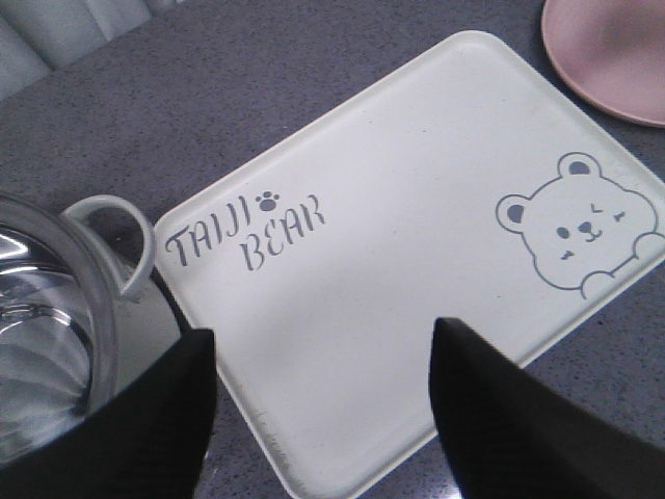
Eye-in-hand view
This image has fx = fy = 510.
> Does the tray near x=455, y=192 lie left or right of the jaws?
Right
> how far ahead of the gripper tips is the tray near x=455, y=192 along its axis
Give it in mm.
318 millimetres
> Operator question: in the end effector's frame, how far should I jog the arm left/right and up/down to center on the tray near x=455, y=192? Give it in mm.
Right: 121 millimetres; down: 63 millimetres
